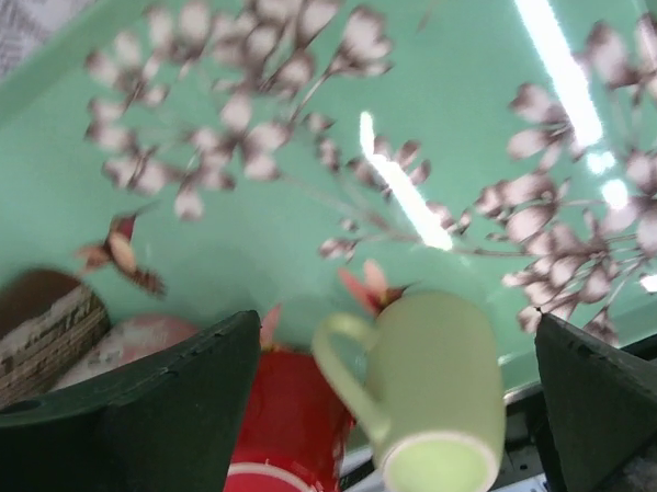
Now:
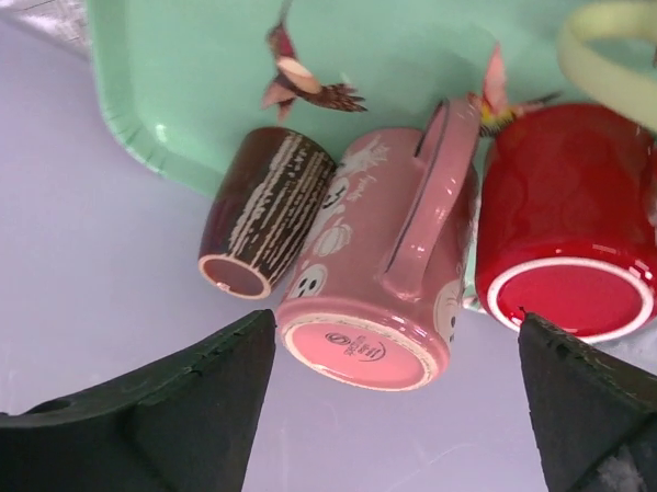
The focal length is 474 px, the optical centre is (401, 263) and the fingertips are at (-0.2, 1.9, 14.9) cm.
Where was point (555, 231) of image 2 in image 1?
[270, 444]
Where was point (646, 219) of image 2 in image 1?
[331, 453]
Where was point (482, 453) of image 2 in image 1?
out of view
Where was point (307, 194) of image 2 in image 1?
[73, 345]
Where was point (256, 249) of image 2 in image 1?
out of view
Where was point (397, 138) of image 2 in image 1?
[178, 328]
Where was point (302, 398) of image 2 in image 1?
out of view
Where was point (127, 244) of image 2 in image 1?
out of view
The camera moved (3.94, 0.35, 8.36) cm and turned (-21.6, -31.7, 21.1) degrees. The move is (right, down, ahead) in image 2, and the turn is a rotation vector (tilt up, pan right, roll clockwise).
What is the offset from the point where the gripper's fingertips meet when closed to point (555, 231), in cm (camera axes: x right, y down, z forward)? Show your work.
Same point in image 1: (270, 444)
Lens distortion: small, but the point shifts too little to triangulate reliably
Depth ≈ 18.6 cm
Right of the camera = (x − centre x) × depth ÷ focal length = (555 − 401) × 18.6 ÷ 474 = 6.0 cm
Down from the camera = (y − centre y) × depth ÷ focal length = (231 − 263) × 18.6 ÷ 474 = -1.3 cm
From the fingertips = (right, down, depth) − fingertips = (6.0, -1.3, 18.6) − (-0.2, 1.9, 14.9) = (6.2, -3.2, 3.7) cm
Would closing now pinch that exact spot? no
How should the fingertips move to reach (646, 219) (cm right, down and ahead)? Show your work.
Same point in image 1: (331, 453)
Lens distortion: small, but the point shifts too little to triangulate reliably
Depth ≈ 19.0 cm
Right of the camera = (x − centre x) × depth ÷ focal length = (646 − 401) × 19.0 ÷ 474 = 9.8 cm
Down from the camera = (y − centre y) × depth ÷ focal length = (219 − 263) × 19.0 ÷ 474 = -1.8 cm
From the fingertips = (right, down, depth) − fingertips = (9.8, -1.8, 19.0) − (-0.2, 1.9, 14.9) = (10.0, -3.7, 4.1) cm
Would closing now pinch that exact spot? no
